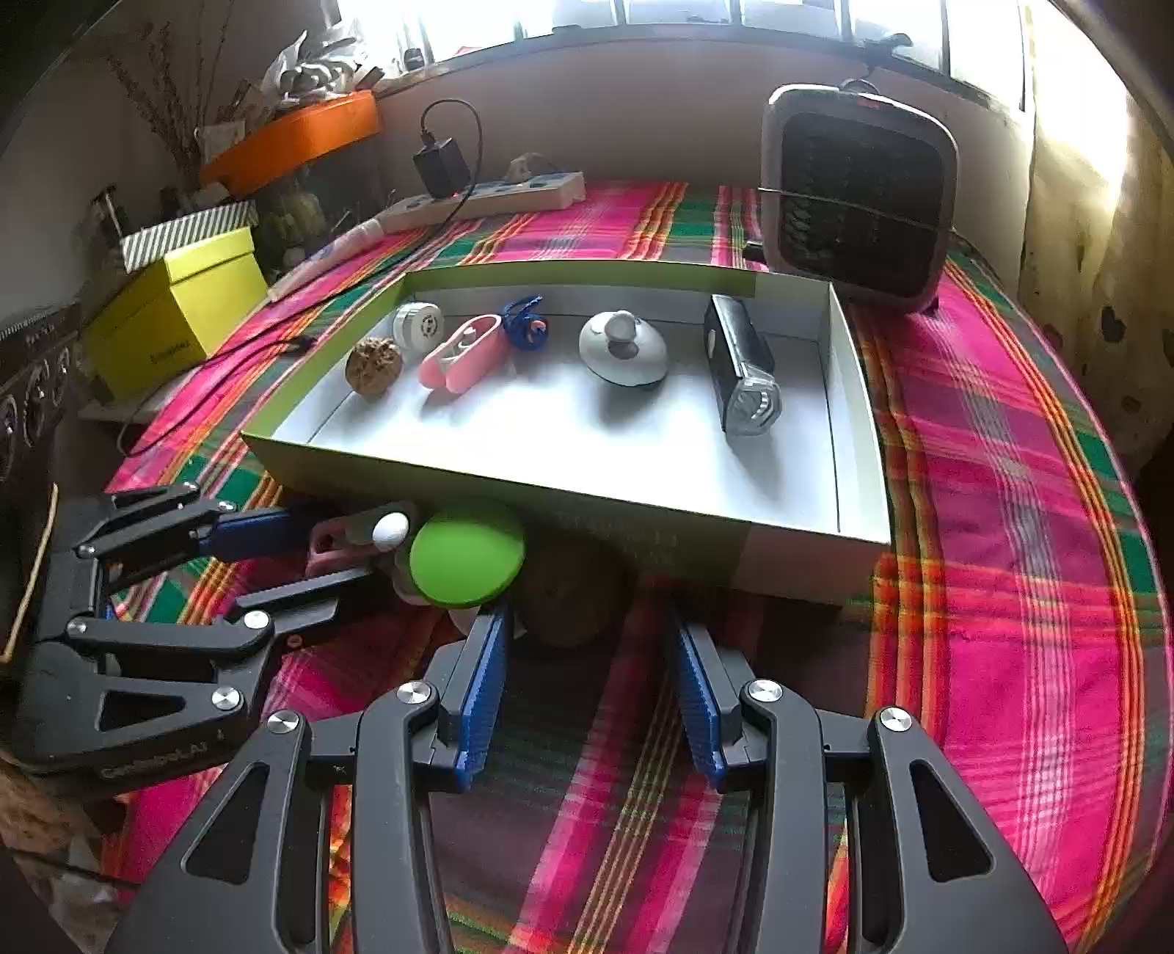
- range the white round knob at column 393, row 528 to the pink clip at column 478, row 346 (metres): 0.11
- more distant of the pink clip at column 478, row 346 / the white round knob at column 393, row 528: pink clip
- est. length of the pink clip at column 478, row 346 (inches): 2
